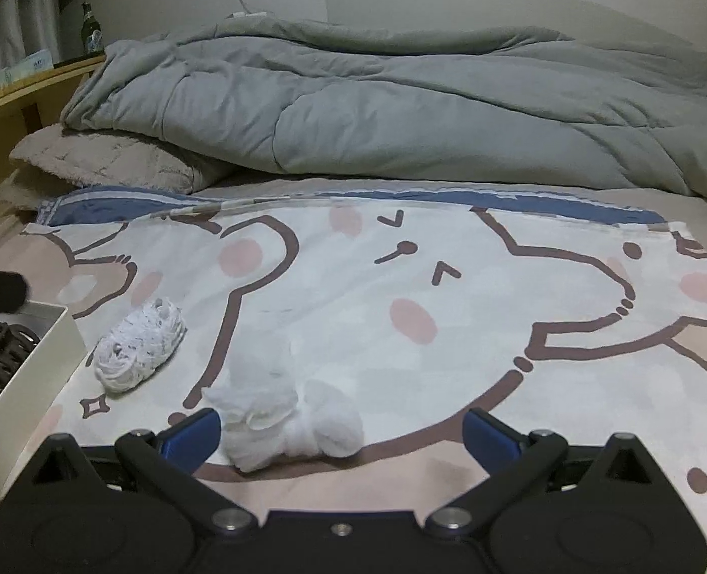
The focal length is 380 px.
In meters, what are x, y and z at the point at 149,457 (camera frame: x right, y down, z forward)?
(-0.046, 0.038, 0.069)

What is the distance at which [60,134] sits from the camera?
47.8cm

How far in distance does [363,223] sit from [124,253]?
27.5 centimetres

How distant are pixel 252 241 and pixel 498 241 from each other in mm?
223

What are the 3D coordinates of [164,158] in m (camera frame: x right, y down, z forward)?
(-0.302, -0.214, 0.528)

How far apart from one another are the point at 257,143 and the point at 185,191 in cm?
14.6

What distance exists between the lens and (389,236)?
324 mm

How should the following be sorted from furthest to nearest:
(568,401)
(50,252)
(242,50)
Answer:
(242,50) > (50,252) > (568,401)

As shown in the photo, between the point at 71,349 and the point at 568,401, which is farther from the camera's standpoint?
the point at 71,349

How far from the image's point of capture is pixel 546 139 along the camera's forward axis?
46.7 centimetres

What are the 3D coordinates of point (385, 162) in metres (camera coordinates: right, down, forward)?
(0.045, -0.176, 0.507)

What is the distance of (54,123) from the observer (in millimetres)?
743

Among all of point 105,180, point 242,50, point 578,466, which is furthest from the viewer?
point 242,50

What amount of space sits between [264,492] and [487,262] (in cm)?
24.0

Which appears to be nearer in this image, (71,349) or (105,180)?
(71,349)

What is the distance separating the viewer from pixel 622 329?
0.235m

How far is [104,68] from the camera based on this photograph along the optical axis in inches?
17.25

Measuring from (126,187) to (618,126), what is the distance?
76.3cm

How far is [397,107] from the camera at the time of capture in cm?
50.6

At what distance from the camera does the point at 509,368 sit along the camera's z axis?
219mm

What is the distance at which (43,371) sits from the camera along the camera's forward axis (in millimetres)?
213

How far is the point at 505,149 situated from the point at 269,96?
1.184 ft

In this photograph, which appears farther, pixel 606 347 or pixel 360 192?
pixel 360 192
